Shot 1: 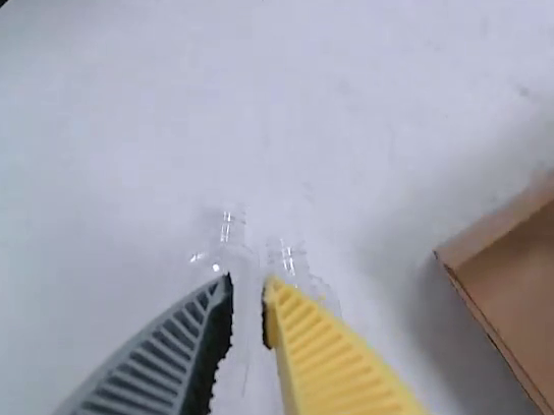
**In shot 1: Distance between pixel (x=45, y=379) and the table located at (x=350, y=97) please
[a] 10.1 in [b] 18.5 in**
[a] 10.1 in

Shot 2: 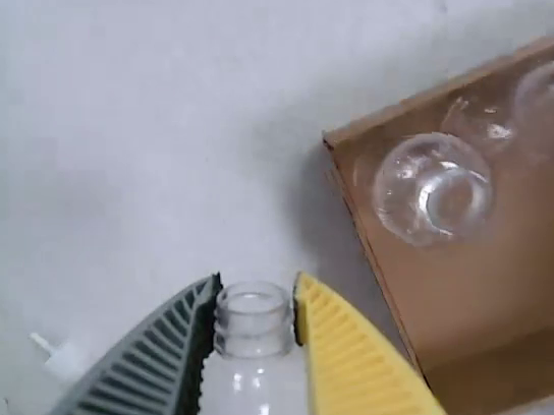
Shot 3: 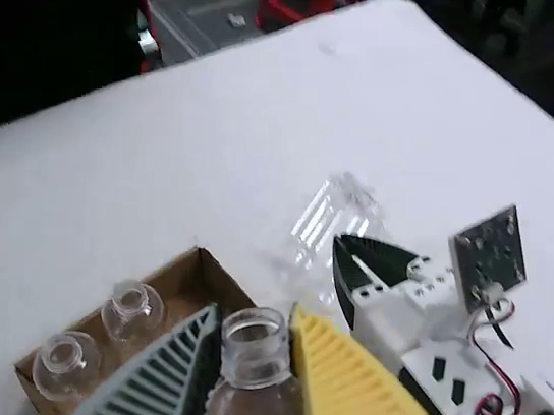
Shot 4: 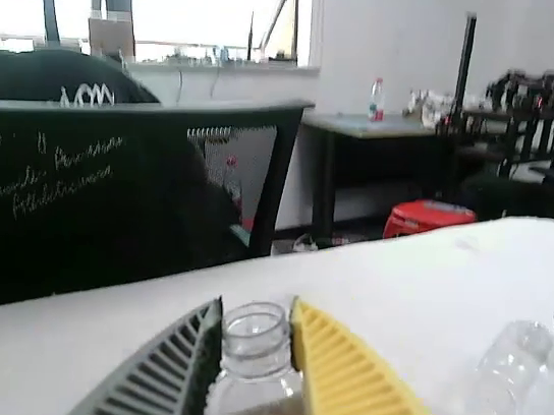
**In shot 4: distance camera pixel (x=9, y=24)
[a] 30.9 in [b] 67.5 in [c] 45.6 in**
[b] 67.5 in

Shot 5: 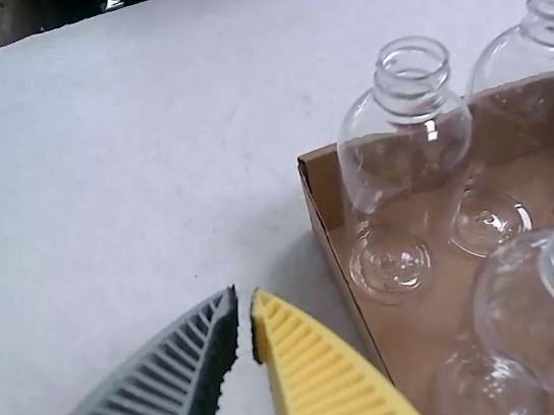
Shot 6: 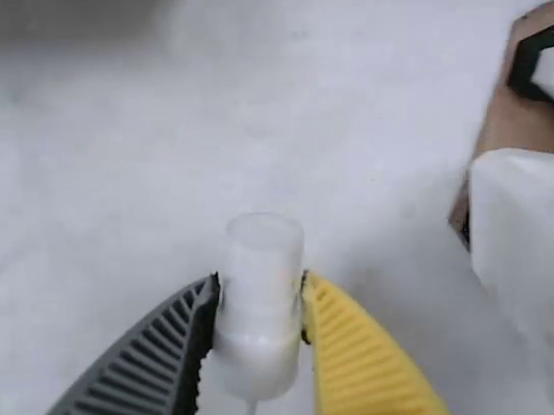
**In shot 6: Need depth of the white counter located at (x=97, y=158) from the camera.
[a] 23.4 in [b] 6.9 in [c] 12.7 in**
[b] 6.9 in

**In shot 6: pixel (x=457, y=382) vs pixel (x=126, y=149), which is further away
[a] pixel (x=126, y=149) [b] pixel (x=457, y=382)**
[b] pixel (x=457, y=382)

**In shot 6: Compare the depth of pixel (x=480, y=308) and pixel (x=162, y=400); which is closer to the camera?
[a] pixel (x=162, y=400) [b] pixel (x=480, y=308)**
[a] pixel (x=162, y=400)

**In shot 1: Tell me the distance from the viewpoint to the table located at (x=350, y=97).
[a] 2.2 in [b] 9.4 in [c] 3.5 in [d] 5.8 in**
[b] 9.4 in

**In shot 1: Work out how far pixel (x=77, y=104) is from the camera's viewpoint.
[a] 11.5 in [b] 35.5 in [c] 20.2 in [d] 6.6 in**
[a] 11.5 in

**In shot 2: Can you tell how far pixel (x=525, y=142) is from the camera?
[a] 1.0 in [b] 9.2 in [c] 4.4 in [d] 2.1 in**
[b] 9.2 in

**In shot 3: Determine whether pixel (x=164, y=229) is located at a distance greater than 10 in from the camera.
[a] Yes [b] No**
[a] Yes

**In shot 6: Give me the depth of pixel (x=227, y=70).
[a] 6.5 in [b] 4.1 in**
[a] 6.5 in

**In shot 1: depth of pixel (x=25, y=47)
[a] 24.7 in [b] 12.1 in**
[b] 12.1 in

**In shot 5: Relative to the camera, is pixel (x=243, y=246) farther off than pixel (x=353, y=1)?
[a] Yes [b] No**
[b] No

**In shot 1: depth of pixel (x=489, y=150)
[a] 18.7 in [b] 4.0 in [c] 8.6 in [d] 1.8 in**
[c] 8.6 in

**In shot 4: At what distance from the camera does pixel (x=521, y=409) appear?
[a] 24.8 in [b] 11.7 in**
[b] 11.7 in

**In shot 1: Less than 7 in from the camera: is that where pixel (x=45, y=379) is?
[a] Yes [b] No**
[b] No

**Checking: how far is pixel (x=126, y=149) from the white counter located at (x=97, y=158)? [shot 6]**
0.5 in.

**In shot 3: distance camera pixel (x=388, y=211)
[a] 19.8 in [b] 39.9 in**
[a] 19.8 in

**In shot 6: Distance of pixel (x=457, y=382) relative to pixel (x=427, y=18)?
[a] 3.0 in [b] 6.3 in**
[b] 6.3 in

